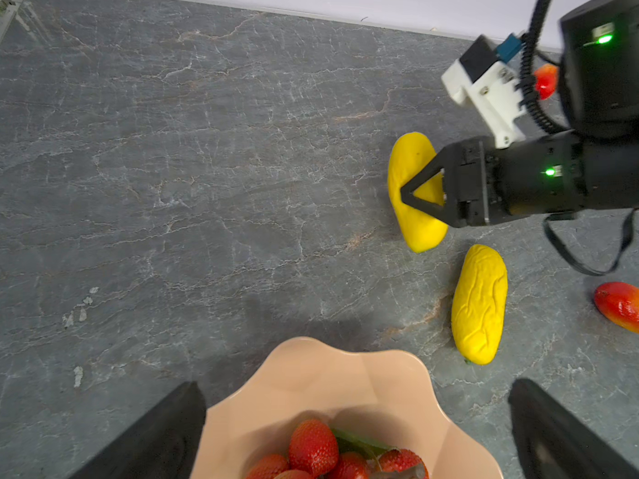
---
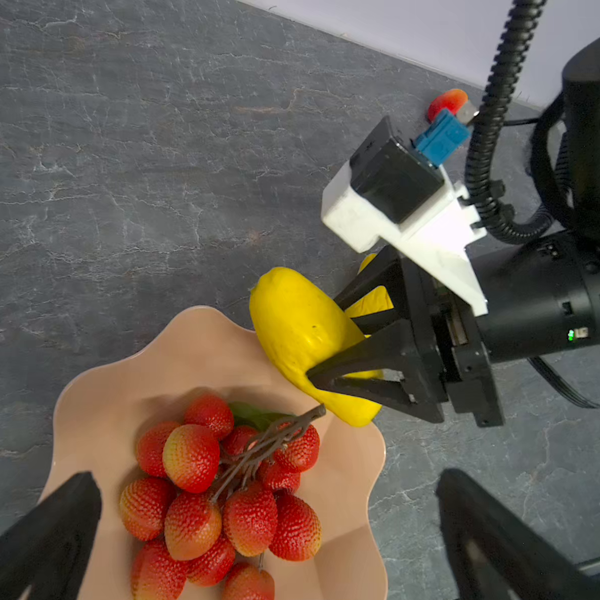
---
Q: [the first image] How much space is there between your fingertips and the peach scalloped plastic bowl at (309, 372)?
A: Around 17.0 cm to the peach scalloped plastic bowl at (309, 372).
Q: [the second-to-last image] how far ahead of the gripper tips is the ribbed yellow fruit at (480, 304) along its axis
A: Close to 17.9 cm.
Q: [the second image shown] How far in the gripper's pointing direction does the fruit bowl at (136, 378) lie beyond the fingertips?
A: 14.3 cm more.
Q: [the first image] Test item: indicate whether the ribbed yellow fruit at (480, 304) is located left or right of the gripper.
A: Right, I think.
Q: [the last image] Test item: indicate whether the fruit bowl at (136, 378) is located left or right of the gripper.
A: Left, no doubt.
